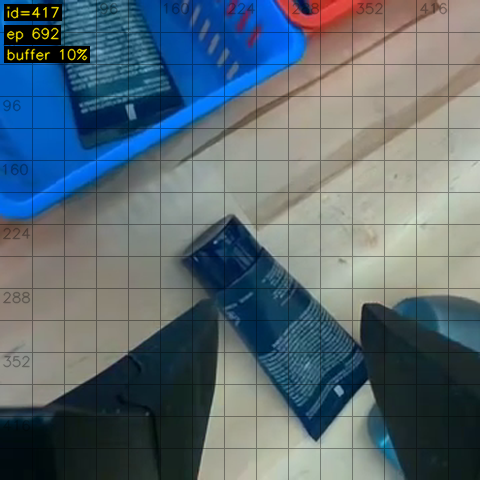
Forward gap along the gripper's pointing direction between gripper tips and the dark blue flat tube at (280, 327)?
roughly 5.5 cm
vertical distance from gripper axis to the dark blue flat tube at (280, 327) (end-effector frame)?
3.5 cm down
